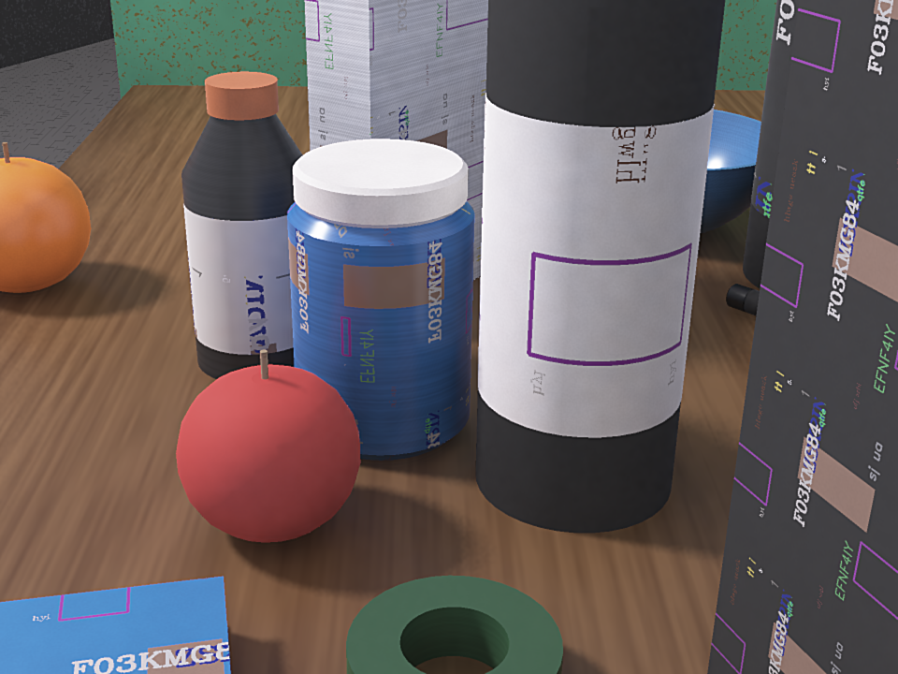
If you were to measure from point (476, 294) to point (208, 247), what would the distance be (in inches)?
6.57

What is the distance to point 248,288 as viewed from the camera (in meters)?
0.512

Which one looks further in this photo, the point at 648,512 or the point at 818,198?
the point at 648,512

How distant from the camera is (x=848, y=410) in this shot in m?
0.285

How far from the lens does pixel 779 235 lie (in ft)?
0.981

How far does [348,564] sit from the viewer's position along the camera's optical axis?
1.359ft

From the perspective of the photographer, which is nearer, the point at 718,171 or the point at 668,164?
the point at 668,164

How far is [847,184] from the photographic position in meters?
0.273

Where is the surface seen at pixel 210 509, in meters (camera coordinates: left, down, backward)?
(0.080, 0.058, -0.403)

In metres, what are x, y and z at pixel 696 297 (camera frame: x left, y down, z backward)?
(-0.130, -0.021, -0.627)

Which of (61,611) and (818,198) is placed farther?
(61,611)

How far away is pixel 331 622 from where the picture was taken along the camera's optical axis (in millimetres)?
386

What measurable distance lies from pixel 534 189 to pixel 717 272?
0.980ft

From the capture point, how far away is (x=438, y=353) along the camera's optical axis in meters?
0.458

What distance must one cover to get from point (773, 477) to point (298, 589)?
0.547ft

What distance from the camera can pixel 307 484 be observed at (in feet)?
1.303

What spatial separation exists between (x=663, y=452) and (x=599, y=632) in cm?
7.9

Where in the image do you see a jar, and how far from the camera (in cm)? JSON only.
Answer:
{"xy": [385, 287], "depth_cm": 43.7}
